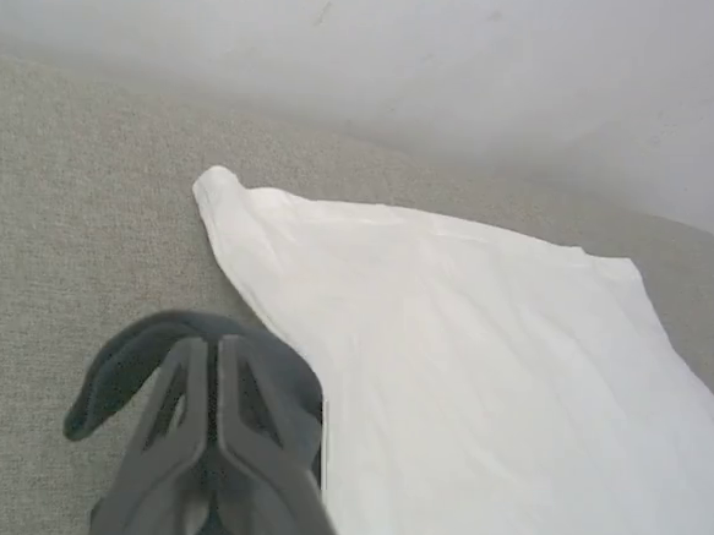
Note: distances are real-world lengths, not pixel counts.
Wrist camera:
The distance separating pixel [96, 203] and pixel [588, 527] is roughly 12 in.
Subtracting the depth of pixel [96, 203] from that of pixel [588, 527] gives 3 in.
The range from the camera to pixel [696, 396] is 18 in.
